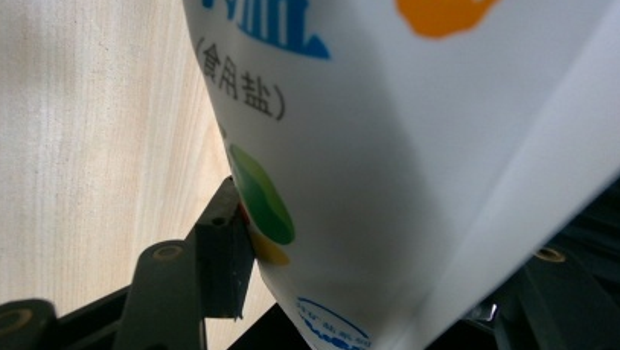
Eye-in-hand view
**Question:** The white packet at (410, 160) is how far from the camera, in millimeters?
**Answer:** 52 mm

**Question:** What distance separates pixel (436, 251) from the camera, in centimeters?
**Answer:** 6 cm

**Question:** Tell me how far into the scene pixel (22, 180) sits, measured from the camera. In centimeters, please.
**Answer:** 14 cm

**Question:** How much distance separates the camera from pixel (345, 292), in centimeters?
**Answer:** 7 cm

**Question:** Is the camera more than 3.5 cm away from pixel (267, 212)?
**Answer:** yes

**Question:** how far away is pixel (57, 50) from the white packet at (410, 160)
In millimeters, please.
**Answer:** 152 mm

